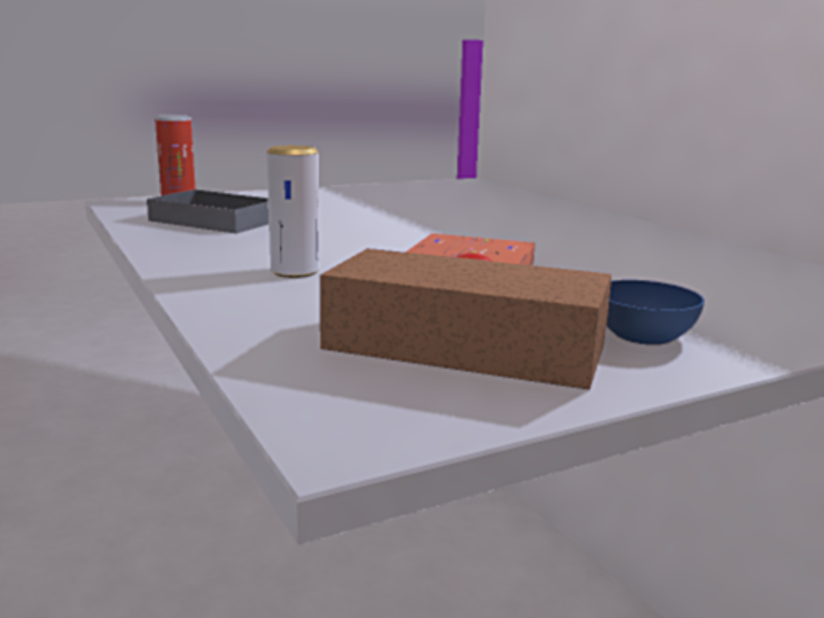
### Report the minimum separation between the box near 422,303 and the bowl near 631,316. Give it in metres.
~0.005 meters

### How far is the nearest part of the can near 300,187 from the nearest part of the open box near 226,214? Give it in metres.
~0.185 meters

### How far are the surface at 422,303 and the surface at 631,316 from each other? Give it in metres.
~0.177 meters

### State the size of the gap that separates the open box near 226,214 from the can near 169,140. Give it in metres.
~0.037 meters

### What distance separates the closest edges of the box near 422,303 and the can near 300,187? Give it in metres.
~0.135 meters

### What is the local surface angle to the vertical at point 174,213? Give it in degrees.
~0 deg

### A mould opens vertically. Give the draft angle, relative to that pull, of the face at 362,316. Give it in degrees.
~0 deg

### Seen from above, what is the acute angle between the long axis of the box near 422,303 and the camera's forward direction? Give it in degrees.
~71 deg

